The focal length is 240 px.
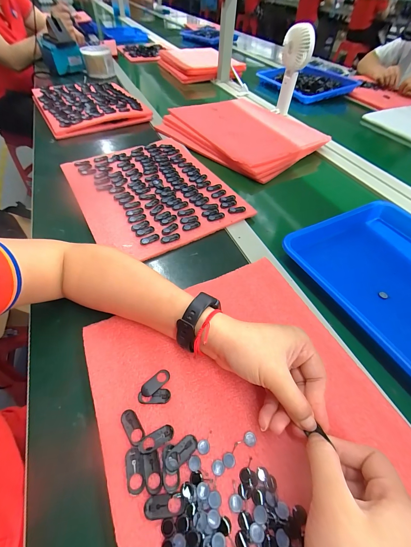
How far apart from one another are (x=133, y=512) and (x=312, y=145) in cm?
68.5

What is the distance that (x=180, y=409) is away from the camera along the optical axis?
9.34 inches

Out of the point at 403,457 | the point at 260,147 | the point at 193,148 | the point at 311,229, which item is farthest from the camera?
the point at 193,148

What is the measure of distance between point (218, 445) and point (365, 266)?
330mm

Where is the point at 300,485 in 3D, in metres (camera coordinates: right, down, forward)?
(0.079, 0.178, 0.205)

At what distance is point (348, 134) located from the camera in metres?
1.045

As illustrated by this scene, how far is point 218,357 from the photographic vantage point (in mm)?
233

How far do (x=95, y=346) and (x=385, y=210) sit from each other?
1.695 feet

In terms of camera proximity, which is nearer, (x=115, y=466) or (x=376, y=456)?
(x=376, y=456)

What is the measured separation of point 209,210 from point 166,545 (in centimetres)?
40.0

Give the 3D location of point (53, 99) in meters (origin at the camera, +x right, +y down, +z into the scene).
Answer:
(-0.447, -0.514, 0.718)

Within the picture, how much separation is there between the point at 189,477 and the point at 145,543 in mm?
49

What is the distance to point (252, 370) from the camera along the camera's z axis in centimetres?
20.4

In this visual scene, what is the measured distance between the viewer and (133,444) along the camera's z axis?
218mm

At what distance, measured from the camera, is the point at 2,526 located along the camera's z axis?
0.182 m

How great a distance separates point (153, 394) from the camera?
24.3 cm

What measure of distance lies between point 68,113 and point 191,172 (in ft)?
1.441

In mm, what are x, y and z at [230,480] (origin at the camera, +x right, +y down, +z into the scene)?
(21, 174, 205)

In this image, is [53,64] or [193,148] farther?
[53,64]

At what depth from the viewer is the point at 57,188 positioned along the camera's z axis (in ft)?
1.626

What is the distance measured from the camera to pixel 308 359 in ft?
0.719

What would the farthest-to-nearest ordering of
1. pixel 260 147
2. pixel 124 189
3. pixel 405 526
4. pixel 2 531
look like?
pixel 260 147, pixel 124 189, pixel 2 531, pixel 405 526

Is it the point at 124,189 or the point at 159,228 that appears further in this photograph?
the point at 124,189
